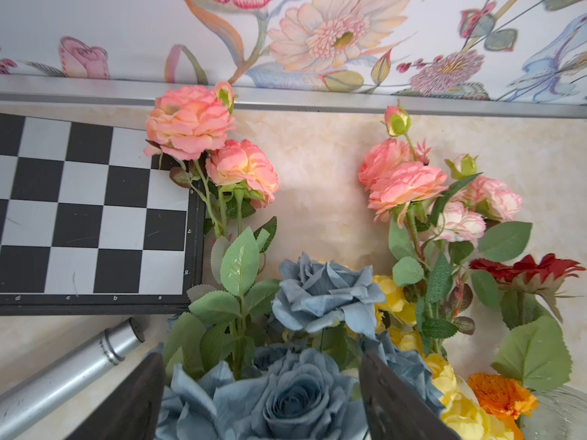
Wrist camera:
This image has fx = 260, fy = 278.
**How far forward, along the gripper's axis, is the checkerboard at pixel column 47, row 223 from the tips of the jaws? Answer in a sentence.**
Depth-wise, along the approach, the checkerboard lies in front of the fingers by 5.1 inches.

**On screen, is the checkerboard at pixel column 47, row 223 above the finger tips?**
Yes.

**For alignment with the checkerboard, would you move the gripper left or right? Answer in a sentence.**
In this image, the checkerboard sits on the gripper's left.

